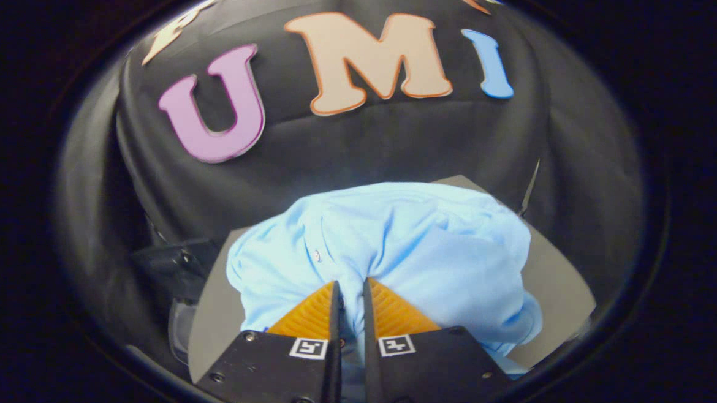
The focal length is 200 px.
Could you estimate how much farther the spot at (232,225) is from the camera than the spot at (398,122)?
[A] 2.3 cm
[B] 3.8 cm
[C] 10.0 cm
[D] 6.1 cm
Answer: C
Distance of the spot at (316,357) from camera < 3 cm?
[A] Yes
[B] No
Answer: B
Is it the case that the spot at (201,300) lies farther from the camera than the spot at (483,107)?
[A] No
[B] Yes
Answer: A
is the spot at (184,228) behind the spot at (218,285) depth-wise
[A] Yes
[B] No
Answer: A
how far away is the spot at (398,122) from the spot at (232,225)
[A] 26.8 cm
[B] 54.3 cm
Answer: B
